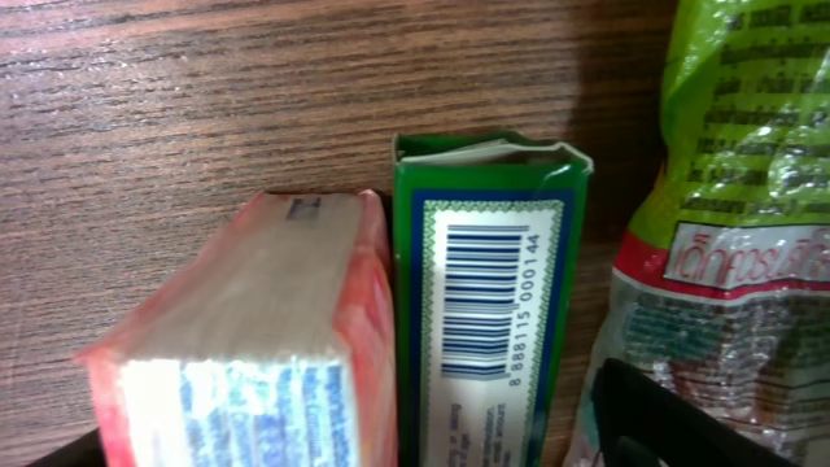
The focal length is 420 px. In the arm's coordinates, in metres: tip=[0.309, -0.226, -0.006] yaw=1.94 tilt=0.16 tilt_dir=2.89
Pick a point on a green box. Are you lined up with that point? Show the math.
Green box: at (486, 286)
Spot straight below the gripper: (411, 383)
Error right in the image ≈ 0.010 m
Error up in the image ≈ 0.034 m
Image right, in the arm's axes = (cos(yaw), sin(yaw)) = (cos(1.94), sin(1.94)) = (-0.361, 0.933)
Image up, in the arm's axes = (-sin(yaw), cos(yaw)) = (-0.933, -0.361)
Move = error right × image right + error up × image up = 0.010 × (-0.361, 0.933) + 0.034 × (-0.933, -0.361) = (-0.035, -0.003) m
New position = tip + move = (0.309, -0.226) + (-0.035, -0.003) = (0.274, -0.229) m
Length of the move = √((-0.035)² + (-0.003)²) = 0.035 m
Lined up (within 0.02 m)? 0.035 ≥ 0.02, so no
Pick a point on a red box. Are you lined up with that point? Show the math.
Red box: at (260, 339)
Spot straight below the gripper: (411, 383)
Error right in the image ≈ -0.020 m
Error up in the image ≈ 0.038 m
Image right, in the arm's axes = (cos(yaw), sin(yaw)) = (cos(1.94), sin(1.94)) = (-0.361, 0.933)
Image up, in the arm's axes = (-sin(yaw), cos(yaw)) = (-0.933, -0.361)
Move = error right × image right + error up × image up = -0.020 × (-0.361, 0.933) + 0.038 × (-0.933, -0.361) = (-0.028, -0.032) m
New position = tip + move = (0.309, -0.226) + (-0.028, -0.032) = (0.281, -0.258) m
Length of the move = √((-0.028)² + (-0.032)²) = 0.043 m
Lined up (within 0.02 m)? 0.043 ≥ 0.02, so no
